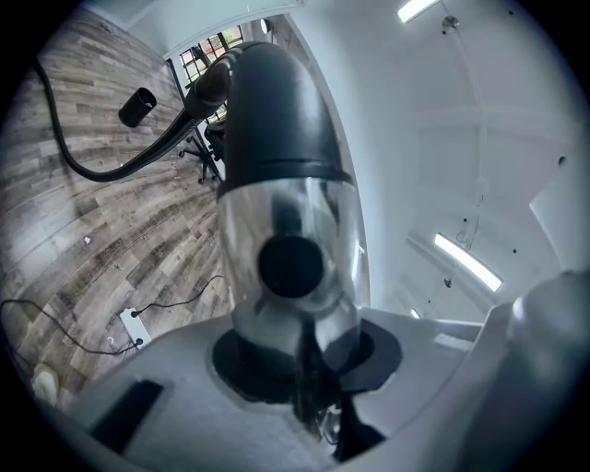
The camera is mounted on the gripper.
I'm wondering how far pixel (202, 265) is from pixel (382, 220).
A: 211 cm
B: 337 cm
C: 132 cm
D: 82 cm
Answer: B
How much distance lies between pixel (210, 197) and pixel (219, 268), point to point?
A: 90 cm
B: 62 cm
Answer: A
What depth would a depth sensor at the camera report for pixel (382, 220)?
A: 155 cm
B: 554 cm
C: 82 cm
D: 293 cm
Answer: D
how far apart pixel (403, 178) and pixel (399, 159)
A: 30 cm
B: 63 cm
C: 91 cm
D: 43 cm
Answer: D
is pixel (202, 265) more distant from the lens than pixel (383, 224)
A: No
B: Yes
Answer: A
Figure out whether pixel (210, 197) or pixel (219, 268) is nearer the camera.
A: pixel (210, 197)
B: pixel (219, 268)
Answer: B
